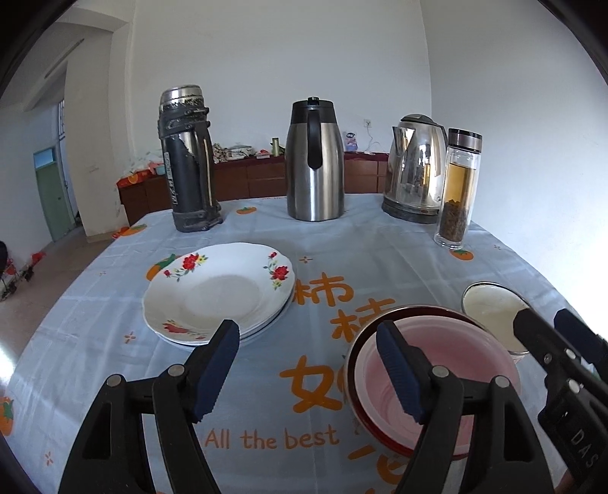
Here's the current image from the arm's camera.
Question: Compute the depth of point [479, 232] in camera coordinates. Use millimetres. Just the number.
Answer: 442

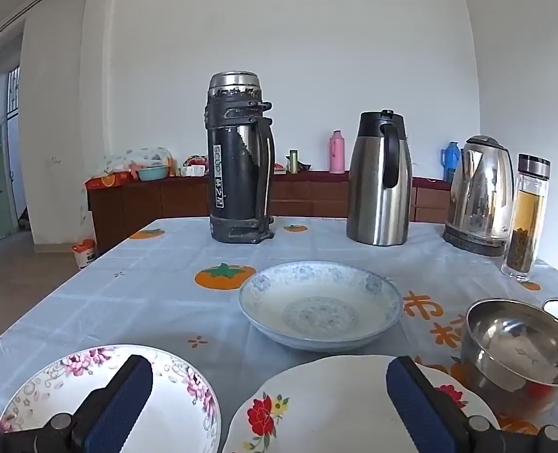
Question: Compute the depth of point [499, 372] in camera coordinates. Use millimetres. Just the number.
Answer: 146

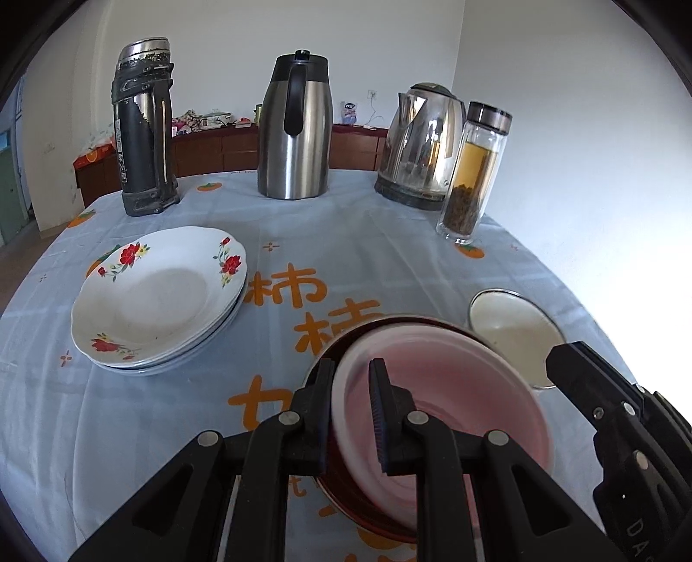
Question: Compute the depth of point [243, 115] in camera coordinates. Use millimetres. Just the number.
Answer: 1778

